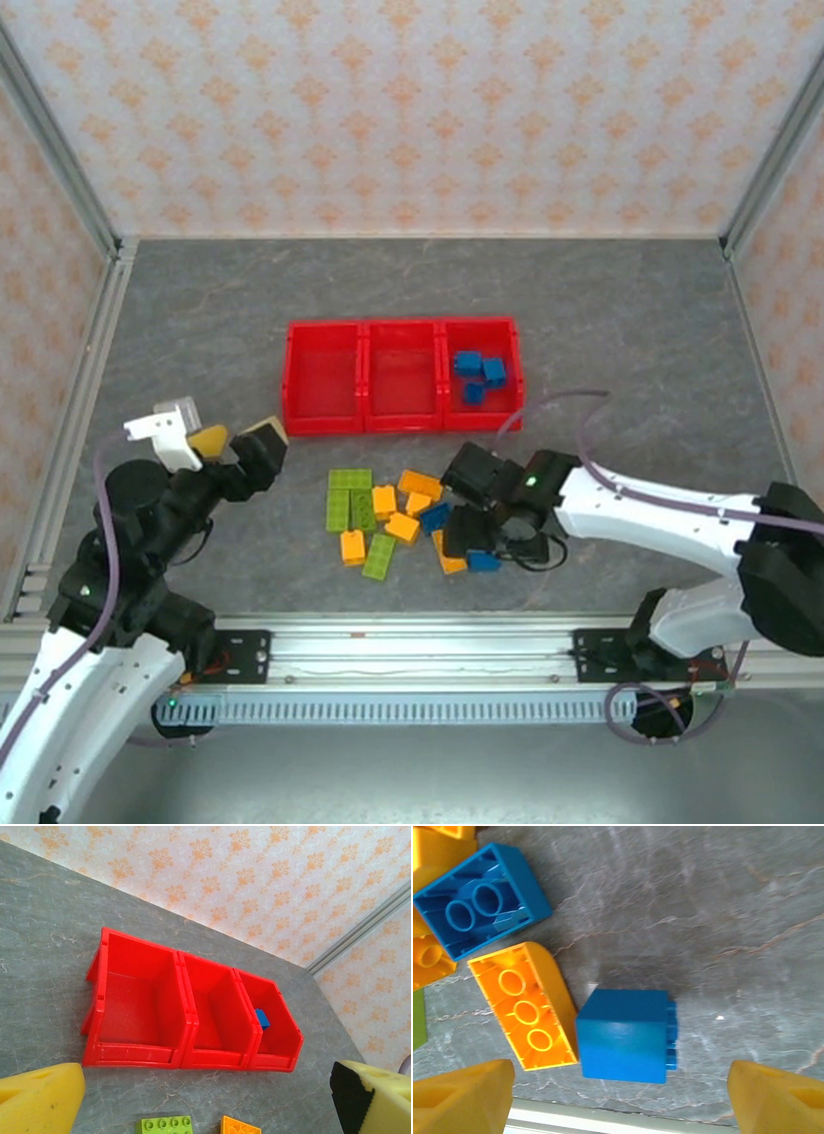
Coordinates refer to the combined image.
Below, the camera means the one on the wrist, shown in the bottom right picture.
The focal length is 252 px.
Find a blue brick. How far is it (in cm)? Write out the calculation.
Position in the image: (624, 1034)
Edge pixels: (576, 1035), (676, 1037)
Size in pixels = sqrt((676 - 576)**2 + (1037 - 1035)**2) = 100 px
True size ~ 4.3 cm
Depth = focal length * true size / size in pixels = 252 * 4.3 / 100 = 10.8 cm
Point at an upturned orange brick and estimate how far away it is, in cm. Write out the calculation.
Position in the image: (525, 1006)
Edge pixels: (504, 949), (562, 1065)
Size in pixels = sqrt((562 - 504)**2 + (1065 - 949)**2) = 130 px
True size ~ 6.3 cm
Depth = focal length * true size / size in pixels = 252 * 6.3 / 130 = 12.2 cm
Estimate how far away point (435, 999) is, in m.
0.155
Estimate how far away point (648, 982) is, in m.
0.127
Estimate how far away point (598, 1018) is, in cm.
10.6
